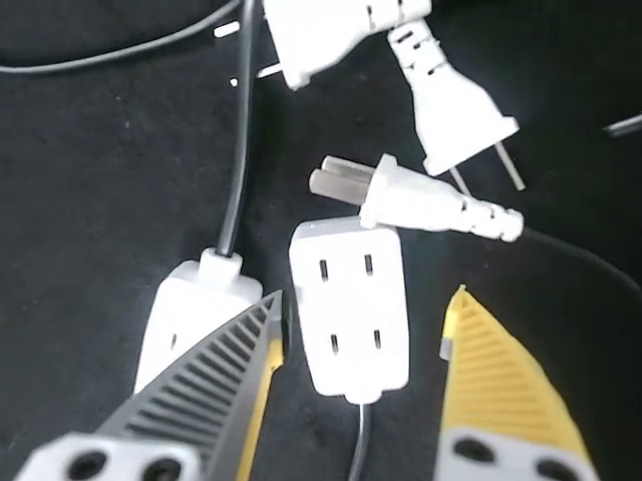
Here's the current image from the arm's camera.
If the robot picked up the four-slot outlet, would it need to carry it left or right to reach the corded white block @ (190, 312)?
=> left
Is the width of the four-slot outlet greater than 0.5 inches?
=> yes
